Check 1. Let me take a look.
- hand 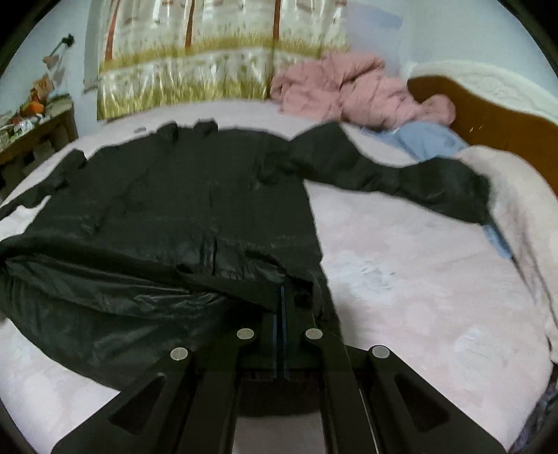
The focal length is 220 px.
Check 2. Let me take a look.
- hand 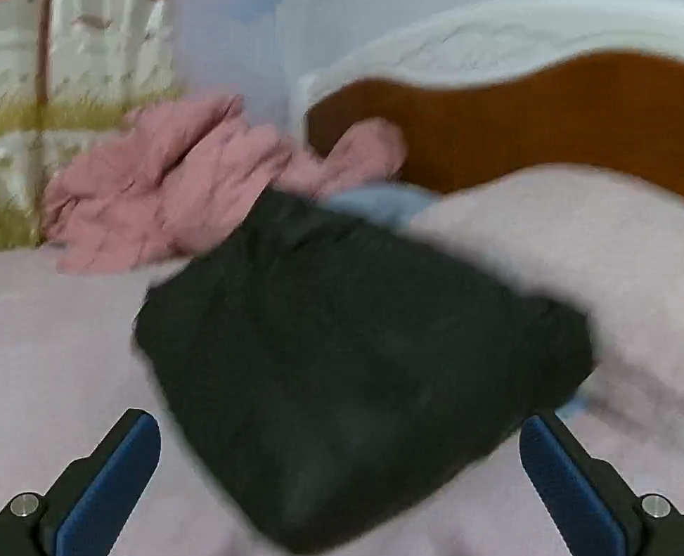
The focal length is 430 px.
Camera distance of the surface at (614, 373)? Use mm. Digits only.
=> 288
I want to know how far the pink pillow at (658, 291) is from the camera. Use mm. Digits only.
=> 278
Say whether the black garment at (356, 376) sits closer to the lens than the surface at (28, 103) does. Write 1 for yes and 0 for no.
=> 1
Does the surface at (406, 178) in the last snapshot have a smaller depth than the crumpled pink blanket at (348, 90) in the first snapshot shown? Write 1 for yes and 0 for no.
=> 0
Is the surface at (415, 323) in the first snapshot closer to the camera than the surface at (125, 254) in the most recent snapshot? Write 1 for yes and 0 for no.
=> 1
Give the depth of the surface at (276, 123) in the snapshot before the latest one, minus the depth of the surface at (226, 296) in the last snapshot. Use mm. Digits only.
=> 346
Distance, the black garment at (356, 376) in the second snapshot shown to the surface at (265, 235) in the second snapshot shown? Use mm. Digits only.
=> 172
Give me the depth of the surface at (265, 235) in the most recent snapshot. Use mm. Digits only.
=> 365
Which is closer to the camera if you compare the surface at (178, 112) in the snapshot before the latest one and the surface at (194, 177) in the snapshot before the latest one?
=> surface at (194, 177) in the snapshot before the latest one
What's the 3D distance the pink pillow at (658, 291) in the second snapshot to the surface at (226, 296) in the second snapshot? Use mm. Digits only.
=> 340
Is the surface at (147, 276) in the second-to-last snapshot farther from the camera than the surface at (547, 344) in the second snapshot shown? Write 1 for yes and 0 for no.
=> 0
